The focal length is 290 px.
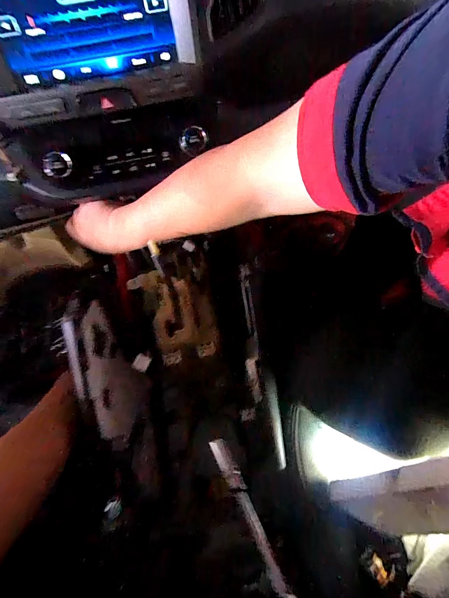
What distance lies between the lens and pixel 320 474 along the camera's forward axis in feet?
1.390

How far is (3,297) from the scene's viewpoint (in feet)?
2.571

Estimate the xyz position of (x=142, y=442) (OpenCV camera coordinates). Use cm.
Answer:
(-16.1, 28.4, 59.1)

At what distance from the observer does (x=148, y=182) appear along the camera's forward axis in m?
0.402

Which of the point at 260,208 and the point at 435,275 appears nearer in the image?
the point at 435,275

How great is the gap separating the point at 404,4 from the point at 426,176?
250 mm

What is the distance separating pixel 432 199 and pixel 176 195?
238 millimetres

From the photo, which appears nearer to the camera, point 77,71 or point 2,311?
point 77,71

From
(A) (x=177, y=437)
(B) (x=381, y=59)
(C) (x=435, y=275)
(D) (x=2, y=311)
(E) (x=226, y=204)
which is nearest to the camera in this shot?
(B) (x=381, y=59)

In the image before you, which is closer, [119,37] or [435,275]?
[435,275]

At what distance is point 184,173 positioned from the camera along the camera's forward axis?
318mm

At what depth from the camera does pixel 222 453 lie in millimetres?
295

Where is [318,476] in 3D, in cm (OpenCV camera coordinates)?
(13.5, 25.3, 42.5)

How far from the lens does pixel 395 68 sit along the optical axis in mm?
180

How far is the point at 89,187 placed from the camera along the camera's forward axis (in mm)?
396

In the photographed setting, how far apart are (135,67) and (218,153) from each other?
0.146 m

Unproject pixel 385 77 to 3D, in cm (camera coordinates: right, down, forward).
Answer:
(10.6, -14.5, 18.5)

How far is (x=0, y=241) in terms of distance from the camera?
0.757 m

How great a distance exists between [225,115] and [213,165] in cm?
12.5

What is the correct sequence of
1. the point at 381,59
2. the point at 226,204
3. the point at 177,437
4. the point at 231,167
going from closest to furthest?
1. the point at 381,59
2. the point at 231,167
3. the point at 226,204
4. the point at 177,437

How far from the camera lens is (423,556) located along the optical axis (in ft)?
1.351

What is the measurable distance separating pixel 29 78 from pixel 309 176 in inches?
12.50

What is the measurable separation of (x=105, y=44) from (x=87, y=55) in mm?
23
